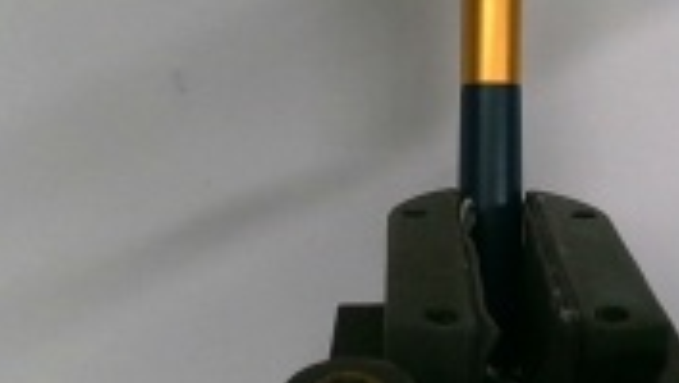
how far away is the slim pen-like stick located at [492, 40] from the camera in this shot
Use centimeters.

Close to 9.3 cm.

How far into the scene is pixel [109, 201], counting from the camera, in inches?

It's 5.0 in away.

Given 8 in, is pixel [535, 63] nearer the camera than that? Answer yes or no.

yes

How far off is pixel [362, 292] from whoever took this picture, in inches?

Estimated at 4.9 in.

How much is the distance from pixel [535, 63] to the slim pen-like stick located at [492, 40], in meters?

Roughly 0.033 m in a straight line.

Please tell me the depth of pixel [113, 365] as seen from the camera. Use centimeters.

12.5 cm or so.

